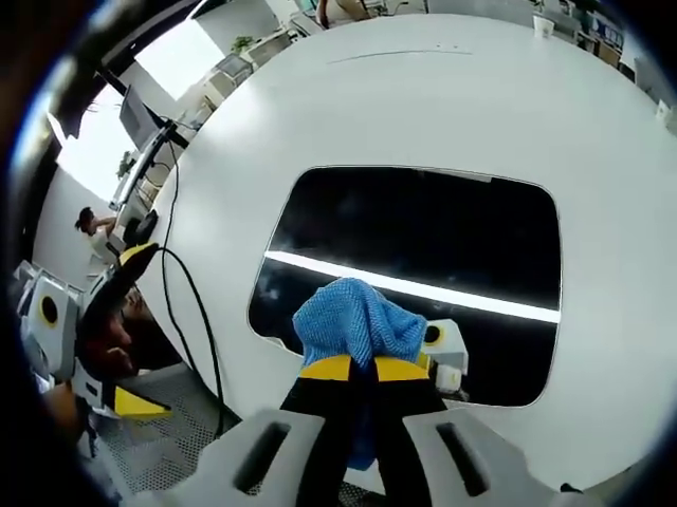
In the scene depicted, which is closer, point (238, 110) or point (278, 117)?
point (278, 117)

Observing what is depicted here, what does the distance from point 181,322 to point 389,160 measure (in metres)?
0.30

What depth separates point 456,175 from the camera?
5.95 inches

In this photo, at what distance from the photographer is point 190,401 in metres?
0.15

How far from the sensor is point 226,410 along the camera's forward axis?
0.15m

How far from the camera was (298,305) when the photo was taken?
15.6cm

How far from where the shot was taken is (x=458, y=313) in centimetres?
11.9

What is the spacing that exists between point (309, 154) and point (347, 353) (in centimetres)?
20.2

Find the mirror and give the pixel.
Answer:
(423,264)

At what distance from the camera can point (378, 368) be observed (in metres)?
0.09

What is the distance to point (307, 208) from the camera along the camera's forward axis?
0.612 feet

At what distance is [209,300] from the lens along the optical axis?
199mm

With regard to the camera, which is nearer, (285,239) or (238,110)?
(285,239)

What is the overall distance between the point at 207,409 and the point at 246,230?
0.20 meters

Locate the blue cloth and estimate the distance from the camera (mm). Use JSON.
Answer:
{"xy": [354, 321], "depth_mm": 108}

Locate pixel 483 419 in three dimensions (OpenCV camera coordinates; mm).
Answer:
(82, 102, 91)

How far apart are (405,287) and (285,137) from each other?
247mm

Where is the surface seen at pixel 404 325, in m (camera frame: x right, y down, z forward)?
(0.028, 0.036, 0.109)

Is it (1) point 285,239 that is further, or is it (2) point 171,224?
(2) point 171,224

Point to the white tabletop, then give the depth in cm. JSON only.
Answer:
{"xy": [444, 105], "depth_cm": 18.9}
